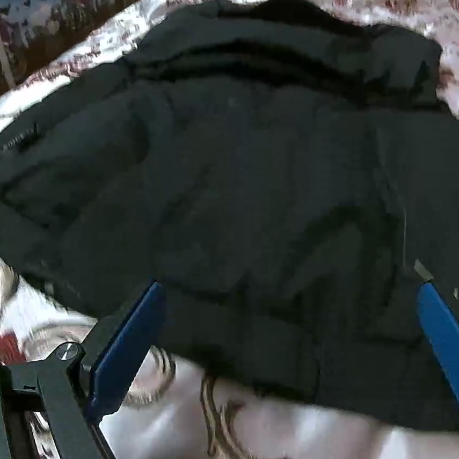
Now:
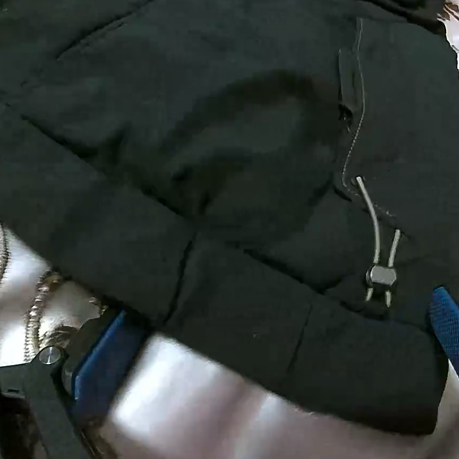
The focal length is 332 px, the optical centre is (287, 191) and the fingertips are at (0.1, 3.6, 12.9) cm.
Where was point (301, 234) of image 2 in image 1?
[387, 313]
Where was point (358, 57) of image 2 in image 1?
[386, 168]
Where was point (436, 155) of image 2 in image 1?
out of view
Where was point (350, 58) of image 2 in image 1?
[381, 173]
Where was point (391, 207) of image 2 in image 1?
[439, 277]
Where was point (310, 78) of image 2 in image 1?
[359, 204]
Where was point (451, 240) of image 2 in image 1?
out of view
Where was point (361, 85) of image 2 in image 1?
[396, 192]
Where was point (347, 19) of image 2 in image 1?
[367, 136]
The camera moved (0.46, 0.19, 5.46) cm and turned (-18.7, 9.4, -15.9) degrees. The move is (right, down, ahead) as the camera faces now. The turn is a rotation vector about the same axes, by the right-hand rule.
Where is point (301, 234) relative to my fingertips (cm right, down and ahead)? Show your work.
In image 1: (387, 313)
Lens distortion: too large to triangulate
Depth: about 12.3 cm
Right of the camera = (x - centre x) * depth / focal length = (301 - 287) * 12.3 / 332 = 0.5 cm
Down from the camera = (y - centre y) * depth / focal length = (234 - 191) * 12.3 / 332 = 1.6 cm
From the fingertips = (right, down, depth) - fingertips = (0.5, 1.6, 12.3) - (0.1, 3.6, 12.9) = (0.4, -2.0, -0.6) cm
Would the fingertips close on that exact spot? no
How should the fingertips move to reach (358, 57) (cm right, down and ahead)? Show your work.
In image 1: (386, 168)
Lens distortion: too large to triangulate
Depth: about 20.5 cm
Right of the camera: about 4.7 cm
Down from the camera: about -9.0 cm
From the fingertips = (right, down, depth) - fingertips = (4.7, -9.0, 20.5) - (0.1, 3.6, 12.9) = (4.6, -12.6, 7.6) cm
Would the fingertips close on that exact spot? no
